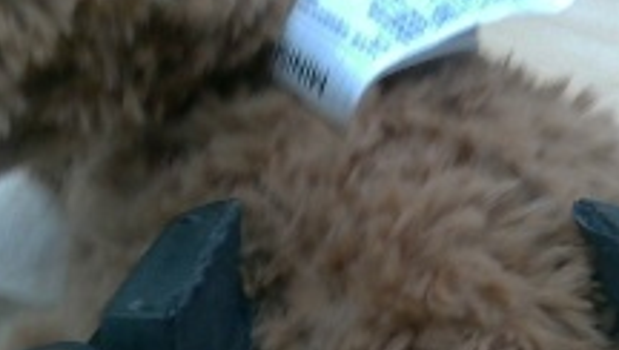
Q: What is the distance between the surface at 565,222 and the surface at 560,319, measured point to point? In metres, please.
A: Roughly 0.017 metres in a straight line.
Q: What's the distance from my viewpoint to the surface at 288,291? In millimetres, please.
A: Approximately 89 millimetres.
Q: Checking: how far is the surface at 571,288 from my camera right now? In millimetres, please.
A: It's roughly 86 millimetres from the lens.
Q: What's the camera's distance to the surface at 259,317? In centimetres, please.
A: Roughly 9.0 centimetres from the viewpoint.
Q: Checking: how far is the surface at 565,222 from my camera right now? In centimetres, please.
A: The camera is 9.3 centimetres from the surface at 565,222.
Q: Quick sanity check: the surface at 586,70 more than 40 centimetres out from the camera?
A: No
